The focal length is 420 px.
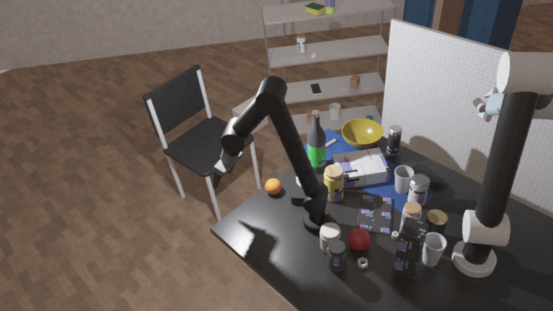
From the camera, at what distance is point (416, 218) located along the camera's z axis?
1400mm

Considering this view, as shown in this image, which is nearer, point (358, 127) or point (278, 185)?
point (278, 185)

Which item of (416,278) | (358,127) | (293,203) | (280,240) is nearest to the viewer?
(416,278)

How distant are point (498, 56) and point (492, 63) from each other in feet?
0.132

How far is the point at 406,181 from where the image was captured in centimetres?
159.5

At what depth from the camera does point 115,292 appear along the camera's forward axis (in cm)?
240.2

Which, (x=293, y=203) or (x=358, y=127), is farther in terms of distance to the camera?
(x=358, y=127)

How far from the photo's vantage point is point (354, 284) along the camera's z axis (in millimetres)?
1384

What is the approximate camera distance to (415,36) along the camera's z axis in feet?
6.097

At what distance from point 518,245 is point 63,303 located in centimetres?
232.2

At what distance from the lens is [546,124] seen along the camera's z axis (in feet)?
5.366

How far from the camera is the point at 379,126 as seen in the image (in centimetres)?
188.4

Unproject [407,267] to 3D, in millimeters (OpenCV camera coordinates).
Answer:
(422, 362, 1346)

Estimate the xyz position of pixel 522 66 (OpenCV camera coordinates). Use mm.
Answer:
(581, -209, 985)

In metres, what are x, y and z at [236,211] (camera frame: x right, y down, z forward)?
(-0.162, 0.226, 1.667)

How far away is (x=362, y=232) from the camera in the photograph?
1.450m

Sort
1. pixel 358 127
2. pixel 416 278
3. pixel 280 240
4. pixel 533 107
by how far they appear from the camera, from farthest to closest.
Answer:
pixel 358 127, pixel 280 240, pixel 416 278, pixel 533 107

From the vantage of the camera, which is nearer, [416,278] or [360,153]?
[416,278]

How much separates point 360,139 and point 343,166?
0.262 meters

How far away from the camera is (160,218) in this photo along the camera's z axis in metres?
2.794

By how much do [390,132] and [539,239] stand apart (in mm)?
656

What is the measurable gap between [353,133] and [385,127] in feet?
1.424

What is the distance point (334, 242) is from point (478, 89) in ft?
3.137
